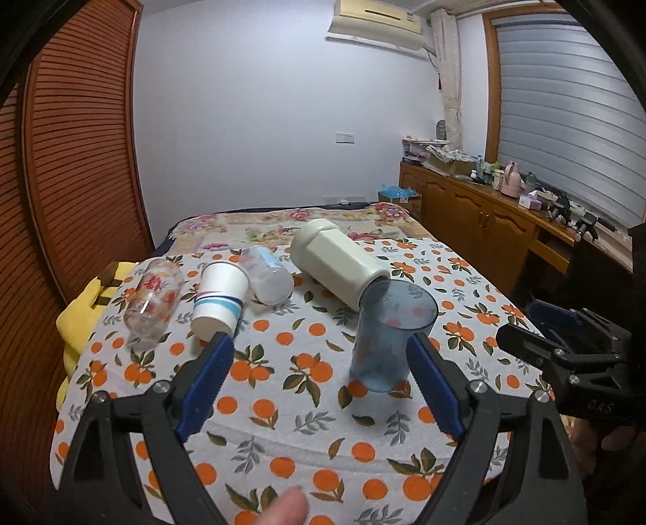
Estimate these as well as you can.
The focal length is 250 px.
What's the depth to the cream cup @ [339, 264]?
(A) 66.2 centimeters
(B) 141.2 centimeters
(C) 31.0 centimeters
C
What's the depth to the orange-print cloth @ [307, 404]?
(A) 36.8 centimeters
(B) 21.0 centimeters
B
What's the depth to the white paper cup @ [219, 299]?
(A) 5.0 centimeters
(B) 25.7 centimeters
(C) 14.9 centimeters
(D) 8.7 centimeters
B
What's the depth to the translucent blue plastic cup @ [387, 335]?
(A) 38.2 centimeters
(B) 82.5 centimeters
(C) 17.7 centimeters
C
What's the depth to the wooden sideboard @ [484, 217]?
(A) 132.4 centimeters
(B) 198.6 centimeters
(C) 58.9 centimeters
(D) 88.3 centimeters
A
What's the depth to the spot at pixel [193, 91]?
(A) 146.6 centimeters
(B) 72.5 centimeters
A
